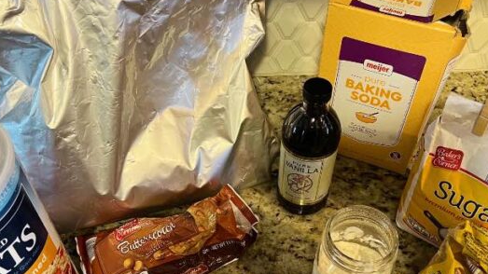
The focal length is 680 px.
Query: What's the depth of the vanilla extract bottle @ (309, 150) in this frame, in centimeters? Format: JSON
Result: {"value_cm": 77.1}
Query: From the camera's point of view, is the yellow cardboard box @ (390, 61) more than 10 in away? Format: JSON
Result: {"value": true}
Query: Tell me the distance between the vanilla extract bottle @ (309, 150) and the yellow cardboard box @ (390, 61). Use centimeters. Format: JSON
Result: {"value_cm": 14.2}
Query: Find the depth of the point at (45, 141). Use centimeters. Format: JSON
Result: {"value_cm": 75.6}
